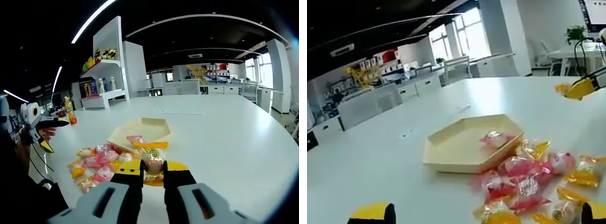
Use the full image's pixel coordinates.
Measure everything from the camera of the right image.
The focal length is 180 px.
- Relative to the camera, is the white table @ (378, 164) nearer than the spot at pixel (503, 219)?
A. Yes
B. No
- B
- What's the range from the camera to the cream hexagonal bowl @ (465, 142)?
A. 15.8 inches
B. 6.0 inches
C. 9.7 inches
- A
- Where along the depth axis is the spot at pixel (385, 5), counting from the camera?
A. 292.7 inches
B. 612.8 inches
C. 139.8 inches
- C
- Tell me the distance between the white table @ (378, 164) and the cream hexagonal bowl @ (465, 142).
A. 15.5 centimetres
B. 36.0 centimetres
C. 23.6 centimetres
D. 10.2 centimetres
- C
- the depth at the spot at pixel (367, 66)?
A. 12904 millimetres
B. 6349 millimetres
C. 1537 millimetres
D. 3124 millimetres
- B
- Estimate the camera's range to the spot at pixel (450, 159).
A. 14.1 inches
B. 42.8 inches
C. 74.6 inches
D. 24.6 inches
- A
